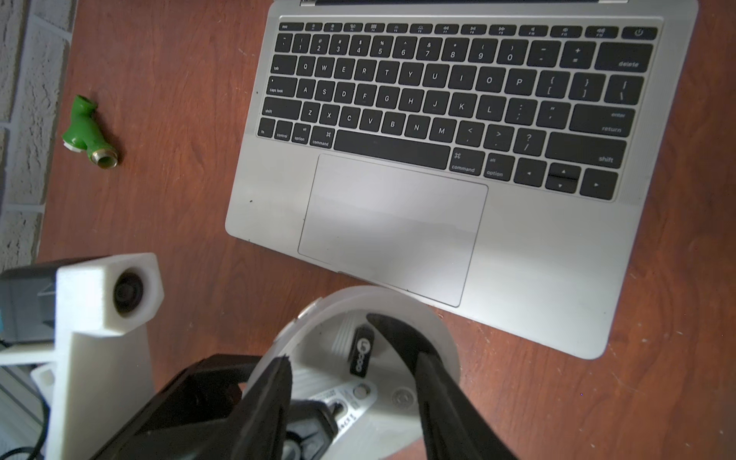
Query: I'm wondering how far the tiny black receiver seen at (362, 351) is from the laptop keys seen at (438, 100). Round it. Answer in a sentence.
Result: The 3D distance between the laptop keys seen at (438, 100) and the tiny black receiver seen at (362, 351) comes to 18 centimeters.
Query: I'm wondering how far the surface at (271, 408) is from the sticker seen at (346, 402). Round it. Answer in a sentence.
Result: The 3D distance between the sticker seen at (346, 402) and the surface at (271, 408) comes to 4 centimeters.
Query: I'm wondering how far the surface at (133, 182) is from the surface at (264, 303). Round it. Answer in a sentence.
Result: The 3D distance between the surface at (264, 303) and the surface at (133, 182) comes to 22 centimeters.
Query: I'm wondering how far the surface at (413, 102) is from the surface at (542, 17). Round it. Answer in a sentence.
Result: The 3D distance between the surface at (542, 17) and the surface at (413, 102) comes to 10 centimeters.
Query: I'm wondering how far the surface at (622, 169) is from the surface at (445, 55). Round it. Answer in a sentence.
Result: The 3D distance between the surface at (445, 55) and the surface at (622, 169) comes to 14 centimeters.
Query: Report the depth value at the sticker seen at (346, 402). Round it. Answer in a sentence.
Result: In this image, the depth of the sticker seen at (346, 402) is roughly 10 centimeters.
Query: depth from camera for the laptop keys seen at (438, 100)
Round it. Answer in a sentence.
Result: Relative to the camera, the laptop keys seen at (438, 100) sit at a depth of 20 centimeters.
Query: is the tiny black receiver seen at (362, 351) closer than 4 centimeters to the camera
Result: no
